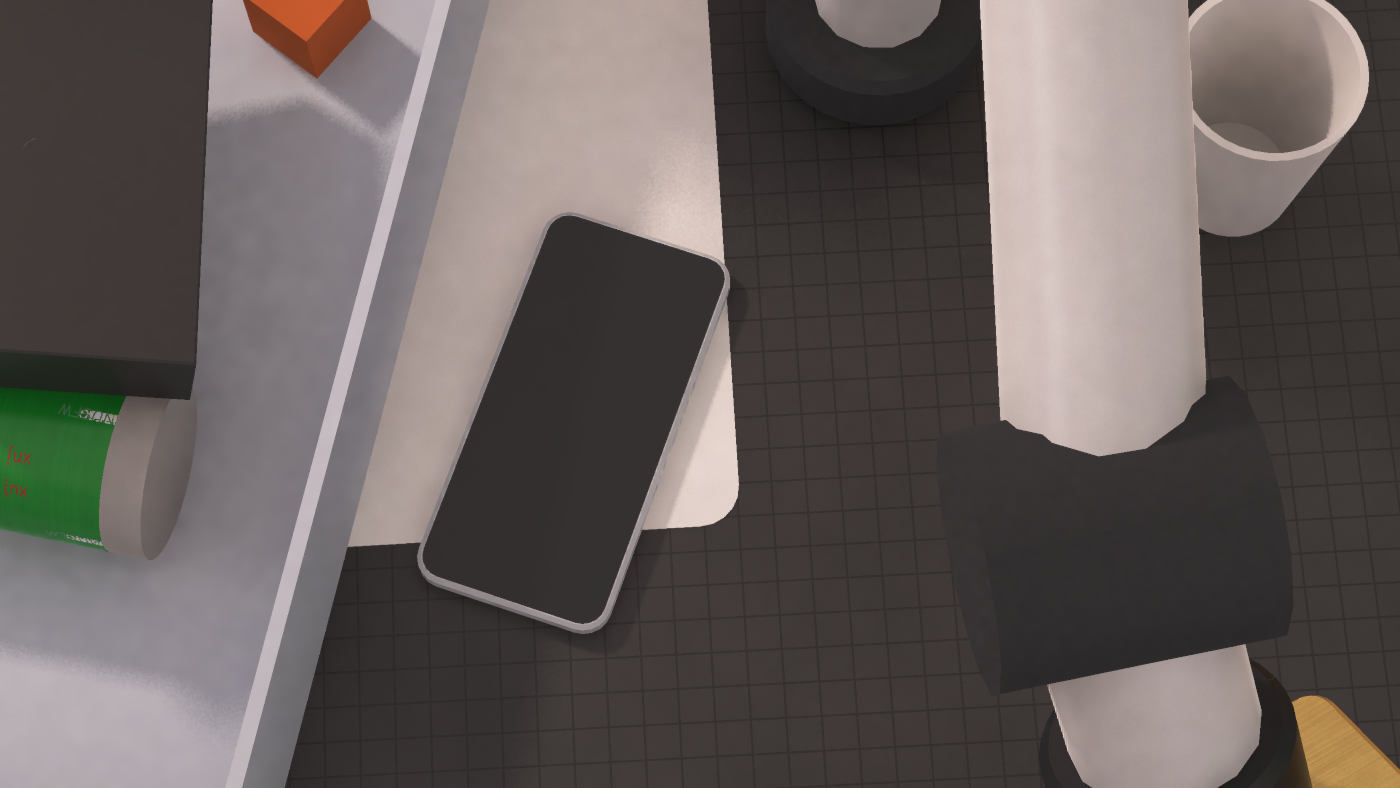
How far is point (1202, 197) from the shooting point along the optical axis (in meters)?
1.15

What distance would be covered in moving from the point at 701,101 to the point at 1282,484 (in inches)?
10.38

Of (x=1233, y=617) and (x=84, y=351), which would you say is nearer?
(x=1233, y=617)

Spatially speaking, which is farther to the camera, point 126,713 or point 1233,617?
point 126,713

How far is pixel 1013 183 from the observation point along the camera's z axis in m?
0.73

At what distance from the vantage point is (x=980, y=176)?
46.74 inches

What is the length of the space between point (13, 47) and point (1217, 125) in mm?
449

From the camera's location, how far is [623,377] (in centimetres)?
115.2

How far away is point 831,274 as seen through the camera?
1174mm

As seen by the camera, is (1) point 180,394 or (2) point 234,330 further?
(2) point 234,330

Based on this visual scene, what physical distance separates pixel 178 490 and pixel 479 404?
114 millimetres

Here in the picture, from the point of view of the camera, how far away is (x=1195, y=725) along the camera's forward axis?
75.0cm

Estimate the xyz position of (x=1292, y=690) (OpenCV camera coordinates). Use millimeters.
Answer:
(213, 106, 1120)

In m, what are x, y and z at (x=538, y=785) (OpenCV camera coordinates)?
(-0.058, 0.139, 1.111)

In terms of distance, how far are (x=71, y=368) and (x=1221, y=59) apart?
16.91 inches

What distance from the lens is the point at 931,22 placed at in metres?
1.17

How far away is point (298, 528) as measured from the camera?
3.491 feet
